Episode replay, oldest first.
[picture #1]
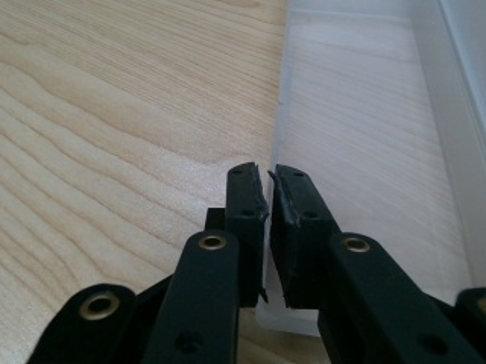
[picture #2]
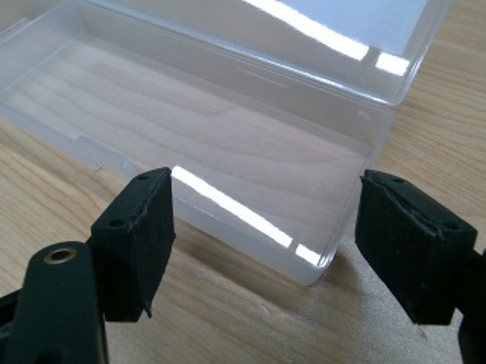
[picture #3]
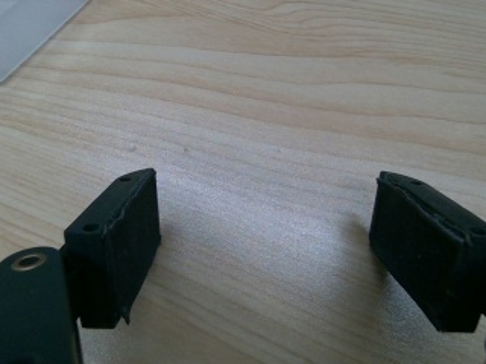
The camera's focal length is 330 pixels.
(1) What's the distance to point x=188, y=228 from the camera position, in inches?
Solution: roughly 4.2 inches
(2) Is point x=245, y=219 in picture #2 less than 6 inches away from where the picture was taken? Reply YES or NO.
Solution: YES
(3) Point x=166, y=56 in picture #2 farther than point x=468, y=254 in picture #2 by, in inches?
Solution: roughly 4.0 inches
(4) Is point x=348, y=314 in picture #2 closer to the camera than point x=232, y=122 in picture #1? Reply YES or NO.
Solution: YES
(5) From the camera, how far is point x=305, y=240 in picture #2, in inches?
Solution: roughly 4.6 inches
